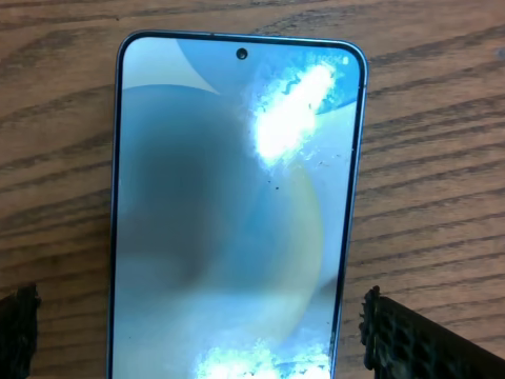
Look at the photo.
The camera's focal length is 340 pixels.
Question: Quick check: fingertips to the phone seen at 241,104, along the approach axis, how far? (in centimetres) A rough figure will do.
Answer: 3 centimetres

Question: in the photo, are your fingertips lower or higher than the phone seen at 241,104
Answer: lower

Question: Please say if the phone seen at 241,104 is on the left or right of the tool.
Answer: right

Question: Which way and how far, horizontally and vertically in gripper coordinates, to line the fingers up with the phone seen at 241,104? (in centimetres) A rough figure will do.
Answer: 1 centimetre right and 5 centimetres up

